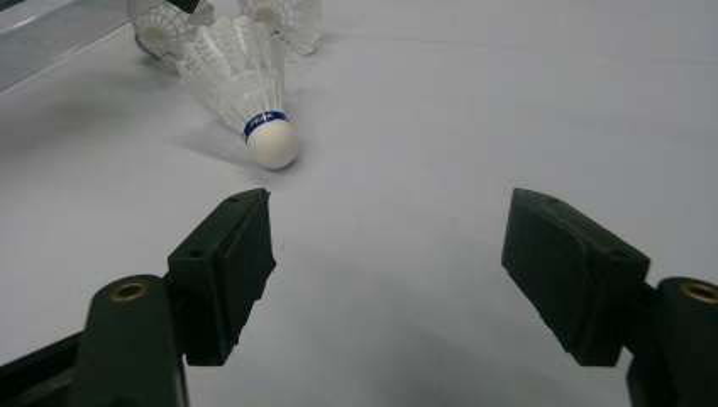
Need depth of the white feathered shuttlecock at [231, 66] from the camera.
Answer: Roughly 0.189 m.
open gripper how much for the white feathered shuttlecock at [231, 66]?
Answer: Roughly 0.050 m.
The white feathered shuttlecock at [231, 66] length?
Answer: Roughly 0.073 m.
